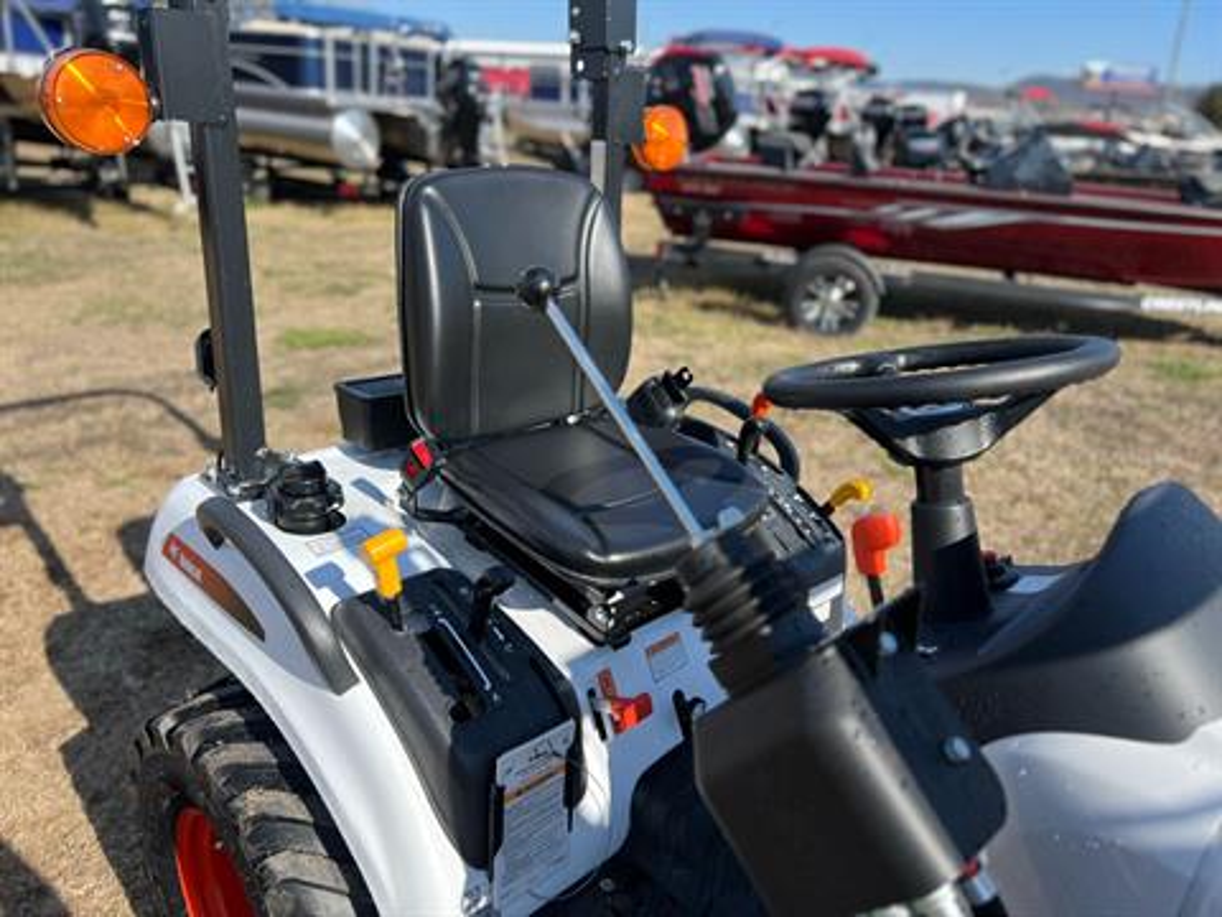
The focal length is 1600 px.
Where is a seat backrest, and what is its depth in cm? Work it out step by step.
Position in the image: (482, 306)
Edge pixels: (487, 434), (523, 166)
Size in the image = √((523 - 487)² + (434 - 166)²) = 270 px
True size ≈ 39.4 cm
Distance from the camera = focal length × true size / size in the image = 1600 × 39.4 / 270 = 233.5 cm
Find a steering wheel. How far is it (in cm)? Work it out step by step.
Position in the image: (943, 390)
Edge pixels: (775, 403), (1118, 360)
Size in the image = √((1118 - 775)² + (403 - 360)²) = 346 px
True size ≈ 41.2 cm
Distance from the camera = focal length × true size / size in the image = 1600 × 41.2 / 346 = 190.5 cm
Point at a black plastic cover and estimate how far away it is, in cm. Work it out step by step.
Position in the image: (456, 696)
Edge pixels: (403, 584), (490, 862)
Size in the image = √((490 - 403)² + (862 - 584)²) = 291 px
True size ≈ 35.7 cm
Distance from the camera = focal length × true size / size in the image = 1600 × 35.7 / 291 = 196.3 cm
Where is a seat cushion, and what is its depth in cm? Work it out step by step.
Position in the image: (599, 495)
Edge pixels: (446, 477), (765, 508)
Size in the image = √((765 - 446)² + (508 - 477)²) = 321 px
True size ≈ 43.2 cm
Distance from the camera = focal length × true size / size in the image = 1600 × 43.2 / 321 = 215.3 cm
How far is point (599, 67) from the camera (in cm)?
256.7
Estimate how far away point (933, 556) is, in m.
1.941
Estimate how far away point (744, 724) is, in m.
1.490
